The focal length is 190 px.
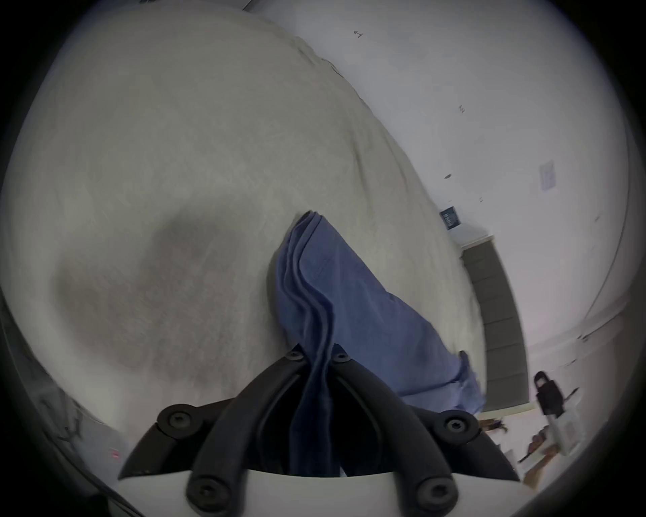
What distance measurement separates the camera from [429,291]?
1.110 ft

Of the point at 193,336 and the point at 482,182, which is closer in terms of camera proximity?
the point at 193,336

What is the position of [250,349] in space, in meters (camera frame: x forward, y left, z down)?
(0.091, 0.039, 0.048)

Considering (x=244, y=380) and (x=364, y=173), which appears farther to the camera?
(x=364, y=173)

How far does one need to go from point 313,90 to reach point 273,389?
1.344 ft

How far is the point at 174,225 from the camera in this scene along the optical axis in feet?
0.256

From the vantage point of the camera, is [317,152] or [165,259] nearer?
[165,259]

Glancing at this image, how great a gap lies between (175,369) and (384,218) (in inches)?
11.09

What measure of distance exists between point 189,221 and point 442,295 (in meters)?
0.507

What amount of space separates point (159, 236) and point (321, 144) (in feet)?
0.657

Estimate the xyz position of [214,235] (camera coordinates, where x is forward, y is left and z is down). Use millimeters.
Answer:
(94, 59, -13)

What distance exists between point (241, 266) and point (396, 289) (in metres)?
0.190

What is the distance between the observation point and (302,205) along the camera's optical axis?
0.495 ft

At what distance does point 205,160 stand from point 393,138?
1.083m

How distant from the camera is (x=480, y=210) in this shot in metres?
1.020

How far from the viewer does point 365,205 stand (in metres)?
0.232

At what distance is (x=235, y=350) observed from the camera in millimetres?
85

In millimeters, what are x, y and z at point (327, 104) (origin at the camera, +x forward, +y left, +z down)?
(275, -8, -283)

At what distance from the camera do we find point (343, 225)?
0.183 m

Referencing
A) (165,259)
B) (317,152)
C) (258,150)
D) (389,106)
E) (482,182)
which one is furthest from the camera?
(482,182)

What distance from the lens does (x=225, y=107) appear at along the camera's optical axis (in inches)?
4.57

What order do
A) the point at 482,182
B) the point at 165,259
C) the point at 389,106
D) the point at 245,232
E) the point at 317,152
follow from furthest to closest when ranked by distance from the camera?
1. the point at 482,182
2. the point at 389,106
3. the point at 317,152
4. the point at 245,232
5. the point at 165,259

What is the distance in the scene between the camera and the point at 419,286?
29.9 cm
